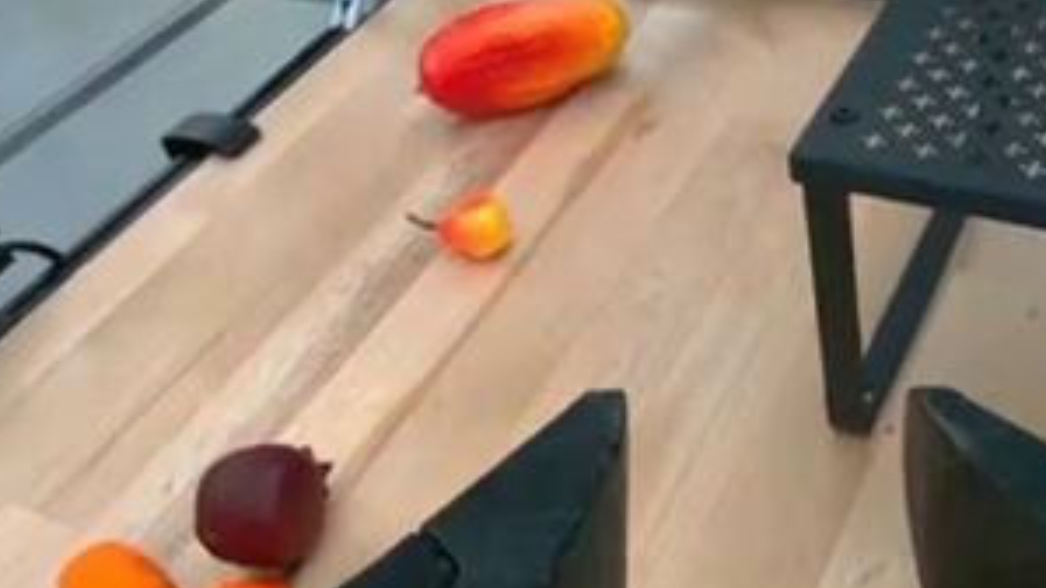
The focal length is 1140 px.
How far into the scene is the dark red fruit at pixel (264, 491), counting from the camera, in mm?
roughly 426 mm

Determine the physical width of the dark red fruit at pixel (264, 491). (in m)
roughly 0.046 m

